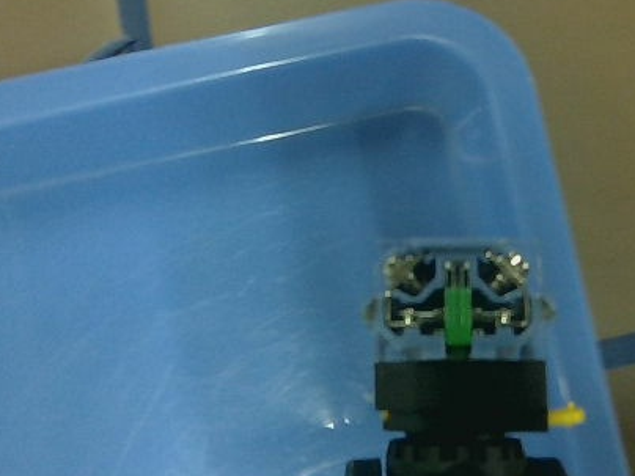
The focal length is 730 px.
<question>Along the viewing direction, how far away is the surface at column 367, row 241 in cm? Digits only.</question>
<answer>24.2</answer>
<question>How far off is the surface at column 406, row 311 from whoever took this picture in cm? Digits only.</question>
<answer>14.1</answer>
<question>From where this photo was taken, how far away is the surface at column 85, row 195 in cm? Digits only.</question>
<answer>25.0</answer>
<question>Determine whether the surface at column 44, row 418 is located at a distance greater than 60 cm from the camera. True or false?</question>
<answer>false</answer>
<question>Is the surface at column 54, row 236 more than 10 cm from where the picture was taken? True or false?</question>
<answer>true</answer>
<question>Quick one: depth of the surface at column 137, row 365 in cm? Digits only.</question>
<answer>24.1</answer>
